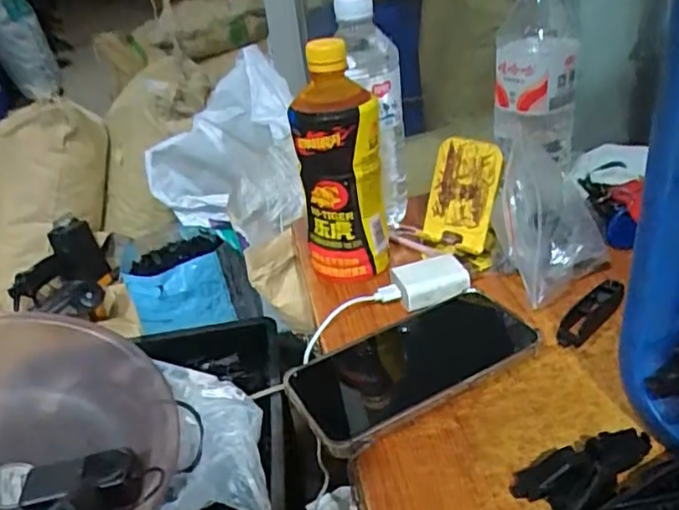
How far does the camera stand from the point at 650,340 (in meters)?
0.339

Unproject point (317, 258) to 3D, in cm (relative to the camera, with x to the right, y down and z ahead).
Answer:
(-1.9, 0.3, 52.8)

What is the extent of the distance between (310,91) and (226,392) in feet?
1.608

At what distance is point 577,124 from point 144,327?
73.1cm

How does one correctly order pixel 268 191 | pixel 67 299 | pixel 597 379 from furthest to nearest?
pixel 67 299 → pixel 268 191 → pixel 597 379

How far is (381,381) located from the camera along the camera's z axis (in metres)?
0.597

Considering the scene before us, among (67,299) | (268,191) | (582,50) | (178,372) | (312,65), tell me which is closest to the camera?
(312,65)

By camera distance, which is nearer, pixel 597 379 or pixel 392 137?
pixel 597 379

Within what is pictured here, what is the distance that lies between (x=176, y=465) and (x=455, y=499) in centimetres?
55.5

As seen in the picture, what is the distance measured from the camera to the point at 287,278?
687mm

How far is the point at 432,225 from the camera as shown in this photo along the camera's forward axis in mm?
539

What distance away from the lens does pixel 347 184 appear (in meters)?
0.477

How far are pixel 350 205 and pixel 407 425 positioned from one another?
18.0 centimetres

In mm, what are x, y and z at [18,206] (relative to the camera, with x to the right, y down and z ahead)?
(-664, -100, 1280)

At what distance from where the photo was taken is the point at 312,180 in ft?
1.616

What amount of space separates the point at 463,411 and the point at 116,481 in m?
0.493

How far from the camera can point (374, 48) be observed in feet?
1.727

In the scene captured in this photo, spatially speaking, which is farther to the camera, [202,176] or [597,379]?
[202,176]

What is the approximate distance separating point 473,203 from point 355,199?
0.339ft

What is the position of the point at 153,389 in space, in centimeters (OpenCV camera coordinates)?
(-26.1, 18.9, 86.9)

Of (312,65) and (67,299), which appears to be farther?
(67,299)

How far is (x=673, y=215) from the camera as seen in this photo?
0.304 metres

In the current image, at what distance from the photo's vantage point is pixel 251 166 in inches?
40.81
